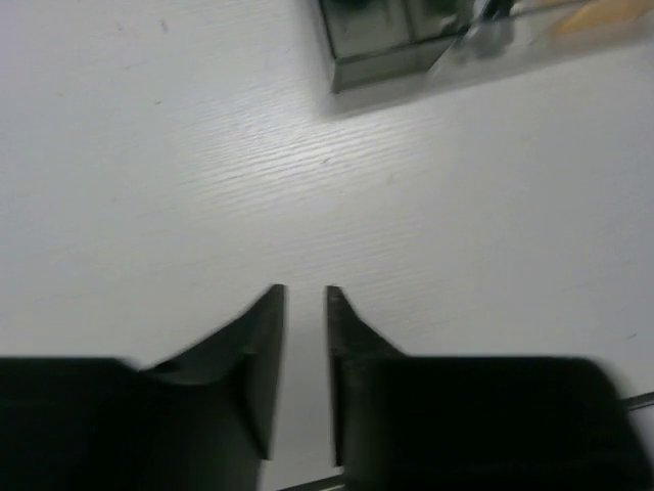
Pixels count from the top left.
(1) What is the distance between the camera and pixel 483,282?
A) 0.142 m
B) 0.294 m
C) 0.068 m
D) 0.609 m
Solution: B
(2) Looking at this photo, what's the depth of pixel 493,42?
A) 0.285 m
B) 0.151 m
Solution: A
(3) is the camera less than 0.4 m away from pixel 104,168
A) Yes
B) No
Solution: A
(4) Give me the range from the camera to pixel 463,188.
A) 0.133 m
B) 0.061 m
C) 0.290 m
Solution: C
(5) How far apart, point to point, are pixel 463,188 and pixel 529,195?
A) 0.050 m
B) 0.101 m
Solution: A
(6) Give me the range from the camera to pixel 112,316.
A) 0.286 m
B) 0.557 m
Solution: A
